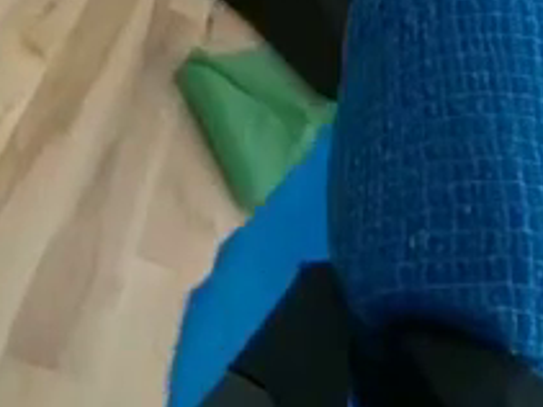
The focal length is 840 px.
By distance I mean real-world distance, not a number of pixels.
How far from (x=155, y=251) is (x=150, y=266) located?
1.2cm

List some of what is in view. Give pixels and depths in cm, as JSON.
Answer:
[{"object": "roll", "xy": [464, 27], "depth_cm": 9.7}]

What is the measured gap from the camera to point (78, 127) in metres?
0.51

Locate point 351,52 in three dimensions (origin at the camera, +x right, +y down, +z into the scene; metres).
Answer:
(0.010, -0.019, 0.106)

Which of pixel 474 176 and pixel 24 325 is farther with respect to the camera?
pixel 24 325

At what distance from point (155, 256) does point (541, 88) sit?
39.3cm

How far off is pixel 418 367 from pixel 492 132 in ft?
0.10

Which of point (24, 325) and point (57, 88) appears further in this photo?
point (57, 88)

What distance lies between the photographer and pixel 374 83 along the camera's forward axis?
3.95 inches

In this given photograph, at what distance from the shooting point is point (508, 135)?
0.300ft

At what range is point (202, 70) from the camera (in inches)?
22.94

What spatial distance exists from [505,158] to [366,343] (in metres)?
0.03

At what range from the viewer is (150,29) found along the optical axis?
24.24 inches

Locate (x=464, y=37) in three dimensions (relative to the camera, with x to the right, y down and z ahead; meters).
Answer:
(0.023, -0.020, 0.096)

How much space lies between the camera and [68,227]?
0.46m

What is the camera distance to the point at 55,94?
1.718ft

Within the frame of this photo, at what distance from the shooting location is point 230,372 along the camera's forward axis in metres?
0.08

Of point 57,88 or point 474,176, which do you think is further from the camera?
point 57,88
